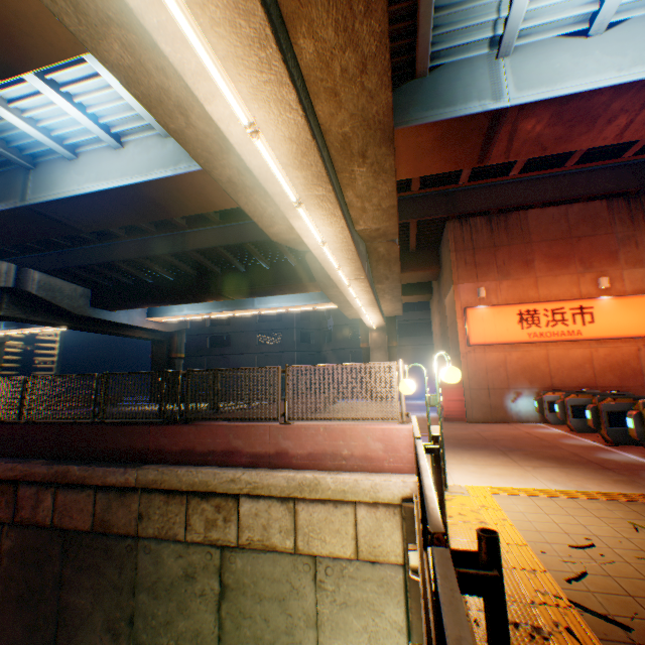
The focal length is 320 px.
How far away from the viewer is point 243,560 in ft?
21.0

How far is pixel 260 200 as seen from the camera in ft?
29.4

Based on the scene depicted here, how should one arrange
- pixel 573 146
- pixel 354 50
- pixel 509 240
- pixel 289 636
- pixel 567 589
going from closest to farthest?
pixel 567 589
pixel 354 50
pixel 289 636
pixel 573 146
pixel 509 240

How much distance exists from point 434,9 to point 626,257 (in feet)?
39.6

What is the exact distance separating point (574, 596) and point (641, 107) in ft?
32.1

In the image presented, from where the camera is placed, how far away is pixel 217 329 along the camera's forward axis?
44.7 meters

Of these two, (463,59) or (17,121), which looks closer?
(463,59)

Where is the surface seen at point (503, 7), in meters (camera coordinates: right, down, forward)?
(3.71, -6.46, 6.61)

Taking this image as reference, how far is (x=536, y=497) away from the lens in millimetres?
4934

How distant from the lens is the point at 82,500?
7516 mm

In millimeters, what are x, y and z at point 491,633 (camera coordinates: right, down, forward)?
(685, 1263, 1310)

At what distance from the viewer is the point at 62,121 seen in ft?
29.5

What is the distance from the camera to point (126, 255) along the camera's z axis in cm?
1905

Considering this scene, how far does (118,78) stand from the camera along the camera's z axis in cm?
529

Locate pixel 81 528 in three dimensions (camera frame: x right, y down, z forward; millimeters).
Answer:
(-5540, 4731, 7402)

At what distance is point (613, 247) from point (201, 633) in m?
18.0

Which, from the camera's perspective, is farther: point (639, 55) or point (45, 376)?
point (45, 376)

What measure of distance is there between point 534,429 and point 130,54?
14.0 meters

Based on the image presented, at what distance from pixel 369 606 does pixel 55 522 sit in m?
7.36

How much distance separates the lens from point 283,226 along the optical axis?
34.5ft

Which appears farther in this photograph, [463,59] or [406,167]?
[406,167]

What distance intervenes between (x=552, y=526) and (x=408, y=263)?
1564 cm

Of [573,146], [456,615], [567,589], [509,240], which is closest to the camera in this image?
[456,615]
